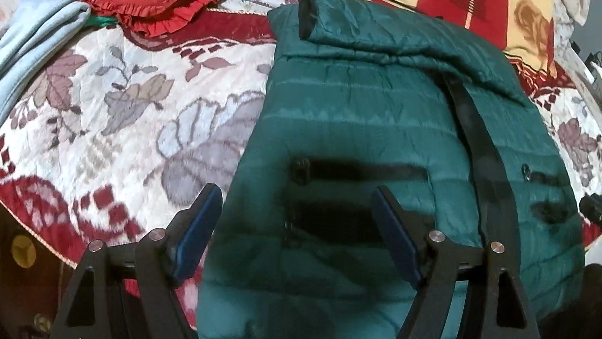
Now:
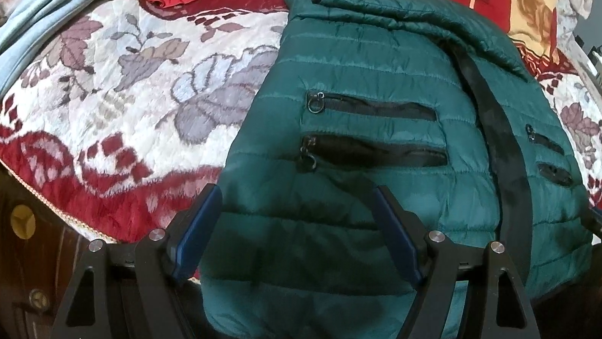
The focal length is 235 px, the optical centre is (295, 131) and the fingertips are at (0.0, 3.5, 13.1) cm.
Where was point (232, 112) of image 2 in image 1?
[217, 174]
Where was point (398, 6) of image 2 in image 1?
[392, 41]
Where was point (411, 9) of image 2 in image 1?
[406, 44]
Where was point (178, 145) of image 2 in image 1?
[167, 205]
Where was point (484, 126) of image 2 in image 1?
[476, 182]
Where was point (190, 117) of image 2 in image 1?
[176, 176]
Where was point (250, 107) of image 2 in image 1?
[236, 170]
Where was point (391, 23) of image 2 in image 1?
[383, 58]
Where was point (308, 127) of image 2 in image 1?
[293, 199]
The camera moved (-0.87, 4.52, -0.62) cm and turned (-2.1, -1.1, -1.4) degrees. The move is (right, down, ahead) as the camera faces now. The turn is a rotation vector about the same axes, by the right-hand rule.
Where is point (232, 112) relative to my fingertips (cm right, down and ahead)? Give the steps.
Match in image 1: (217, 174)
Lens distortion: small
Without the rotation = (217, 174) rotated by (2.1, 1.1, 1.4) degrees = (222, 163)
Parallax in y = 163 - 112 = 51 px
Pixels from centre = 163 - 131 = 32 px
Depth = (focal length · move down - pixels from centre · move ahead) / parallax = (235 · 4.52 - 32 · (-0.62)) / 51 = (1062.2 - (-19.84)) / 51 = 1082.04 / 51 = 21.2 cm
Right of the camera ≈ -5.9 cm
Down from the camera ≈ -1.7 cm
Offset = (right, down, depth) - fingertips = (-5.9, -1.7, 21.2) - (0.0, 3.5, 13.1) = (-5.9, -5.2, 8.1) cm
Would the fingertips close on that exact spot? no
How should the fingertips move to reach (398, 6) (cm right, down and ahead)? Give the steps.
Match in image 1: (392, 41)
Lens distortion: too large to triangulate
Depth ≈ 24.9 cm
Right of the camera ≈ 13.2 cm
Down from the camera ≈ -16.0 cm
Offset = (right, down, depth) - fingertips = (13.2, -16.0, 24.9) - (0.0, 3.5, 13.1) = (13.2, -19.5, 11.8) cm
Would the fingertips close on that exact spot? no
